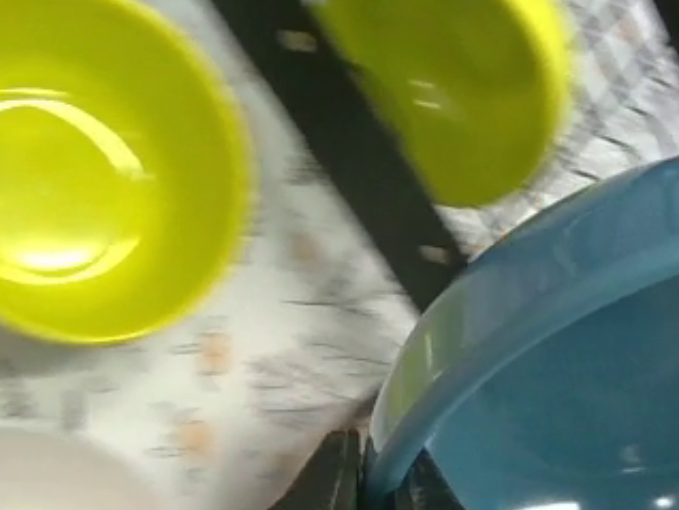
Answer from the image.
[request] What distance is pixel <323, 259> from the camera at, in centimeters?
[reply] That's 37.1 centimeters.
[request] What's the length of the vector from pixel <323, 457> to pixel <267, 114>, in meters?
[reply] Best guess: 0.257 meters.
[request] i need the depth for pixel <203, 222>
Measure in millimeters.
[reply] The depth is 298 millimeters.
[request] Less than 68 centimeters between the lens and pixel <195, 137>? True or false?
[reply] True.
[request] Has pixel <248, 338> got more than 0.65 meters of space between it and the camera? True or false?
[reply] False.
